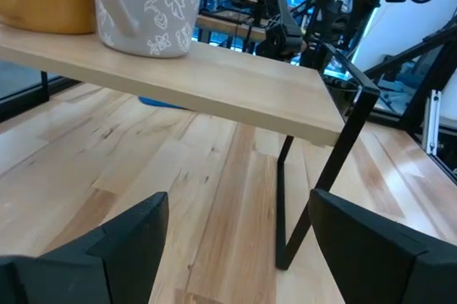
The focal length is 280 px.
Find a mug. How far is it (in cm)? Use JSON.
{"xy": [145, 26], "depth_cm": 22.7}
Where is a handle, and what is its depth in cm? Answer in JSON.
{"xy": [126, 22], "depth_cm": 21.4}
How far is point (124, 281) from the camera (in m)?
0.07
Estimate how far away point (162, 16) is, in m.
0.23
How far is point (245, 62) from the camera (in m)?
0.31
